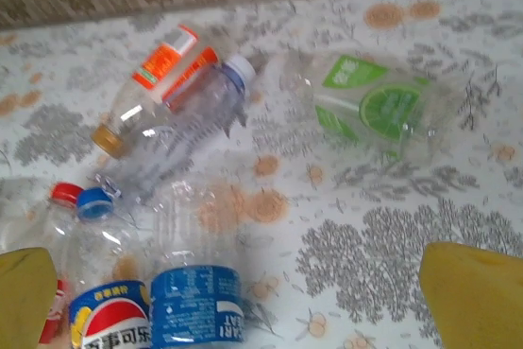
**Sweeping the green-labelled bottle at (367, 105) closer to the plastic bottles at (178, 70): fingers go on which side of the green-labelled bottle at (367, 105), right or left, in the camera view?**
right

**Where would the plastic bottles at (178, 70) land, bottom or top, once the image is given a quarter-turn counterclockwise?**
bottom

**To measure how far the green-labelled bottle at (367, 105) is from the gripper, holding the tape's zero end at the green-labelled bottle at (367, 105), which way would the tape run as seen from the camera, left or right?**
left

